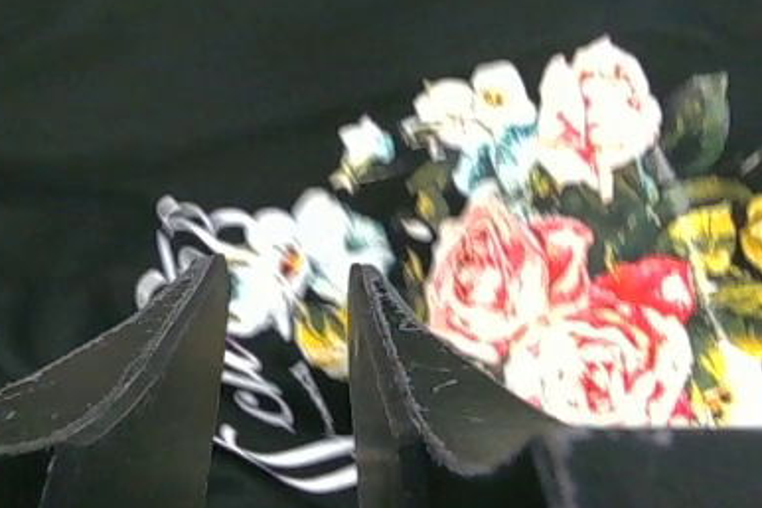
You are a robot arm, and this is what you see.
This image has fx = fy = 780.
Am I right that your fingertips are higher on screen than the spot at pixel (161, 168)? No.
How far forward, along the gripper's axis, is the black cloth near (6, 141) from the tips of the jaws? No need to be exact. 12 cm.
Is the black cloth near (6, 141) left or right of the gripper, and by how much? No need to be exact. Left: 12 cm.
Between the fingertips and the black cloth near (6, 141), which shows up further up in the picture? The black cloth near (6, 141).
